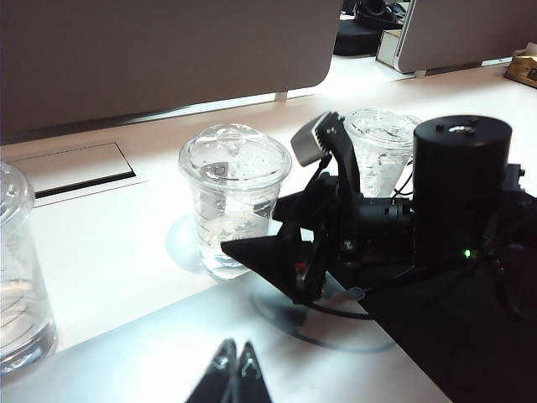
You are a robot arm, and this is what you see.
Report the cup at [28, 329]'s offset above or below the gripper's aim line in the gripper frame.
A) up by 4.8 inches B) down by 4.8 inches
B
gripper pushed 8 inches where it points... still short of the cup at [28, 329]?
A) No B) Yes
A
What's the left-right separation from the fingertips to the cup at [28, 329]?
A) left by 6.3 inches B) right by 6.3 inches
A
